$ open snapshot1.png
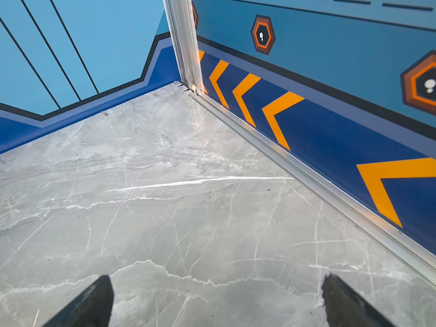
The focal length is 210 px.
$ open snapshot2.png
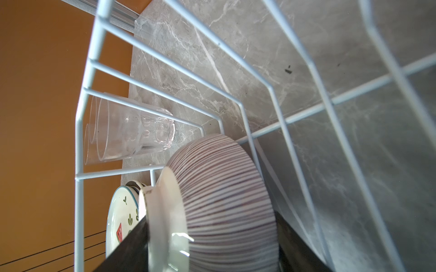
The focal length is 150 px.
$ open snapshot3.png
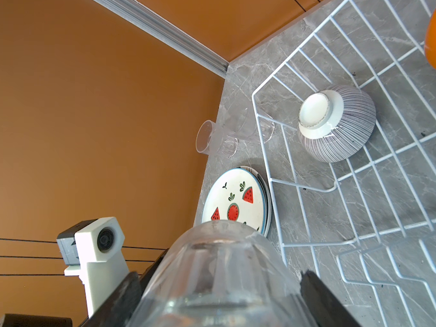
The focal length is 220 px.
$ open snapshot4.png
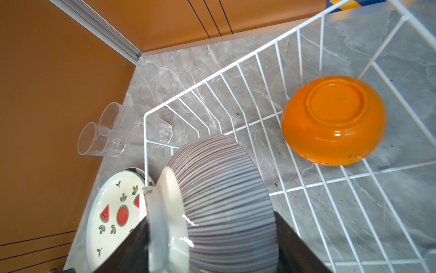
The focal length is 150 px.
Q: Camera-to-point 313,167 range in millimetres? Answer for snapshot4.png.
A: 231 millimeters
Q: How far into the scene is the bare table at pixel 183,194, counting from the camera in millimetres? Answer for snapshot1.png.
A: 255 millimeters
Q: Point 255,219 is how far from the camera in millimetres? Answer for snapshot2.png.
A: 77 millimeters
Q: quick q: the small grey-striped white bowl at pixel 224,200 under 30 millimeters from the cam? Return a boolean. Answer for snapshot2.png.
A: false
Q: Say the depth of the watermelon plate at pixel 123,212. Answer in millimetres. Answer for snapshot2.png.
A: 298 millimeters
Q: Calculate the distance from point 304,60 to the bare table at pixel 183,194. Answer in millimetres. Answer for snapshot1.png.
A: 208 millimeters
